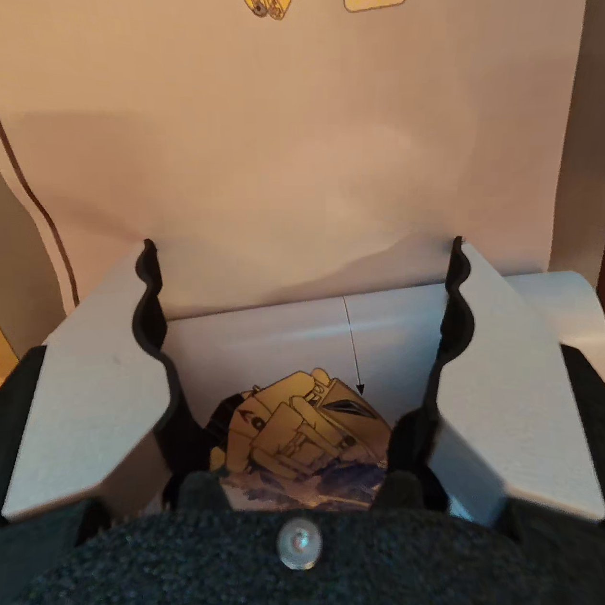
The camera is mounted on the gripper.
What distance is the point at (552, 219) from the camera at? 5.2 in
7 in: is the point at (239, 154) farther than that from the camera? No
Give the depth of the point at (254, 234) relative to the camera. 5.1 in
